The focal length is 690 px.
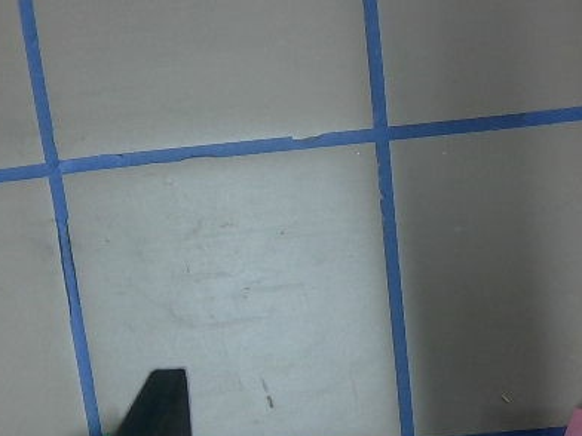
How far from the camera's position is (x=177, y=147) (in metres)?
0.499

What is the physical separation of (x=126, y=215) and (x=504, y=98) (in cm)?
28.2

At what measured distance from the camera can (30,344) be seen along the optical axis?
1.725ft

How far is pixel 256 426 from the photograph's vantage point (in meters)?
0.517

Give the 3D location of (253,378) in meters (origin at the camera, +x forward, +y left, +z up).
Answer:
(0.513, 0.028, -0.119)

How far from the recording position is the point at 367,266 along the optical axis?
0.496 m

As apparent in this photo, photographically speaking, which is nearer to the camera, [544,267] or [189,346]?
[544,267]

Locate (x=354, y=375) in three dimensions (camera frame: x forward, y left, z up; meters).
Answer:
(0.506, -0.047, -0.117)

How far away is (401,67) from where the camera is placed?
1.569 ft

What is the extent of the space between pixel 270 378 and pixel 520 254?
0.668 ft

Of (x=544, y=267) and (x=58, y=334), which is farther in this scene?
(x=58, y=334)

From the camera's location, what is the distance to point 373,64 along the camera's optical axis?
48.0cm

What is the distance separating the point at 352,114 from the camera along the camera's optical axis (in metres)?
0.485

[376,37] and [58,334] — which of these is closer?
[376,37]

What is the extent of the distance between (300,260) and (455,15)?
20.4 centimetres

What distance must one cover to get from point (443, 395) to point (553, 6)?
0.288m

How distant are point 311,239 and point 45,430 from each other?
24.8cm

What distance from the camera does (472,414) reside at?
1.640ft

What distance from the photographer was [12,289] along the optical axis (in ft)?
1.714

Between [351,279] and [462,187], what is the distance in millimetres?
104

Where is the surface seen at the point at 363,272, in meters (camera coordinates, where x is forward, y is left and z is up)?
(0.497, -0.052, -0.039)
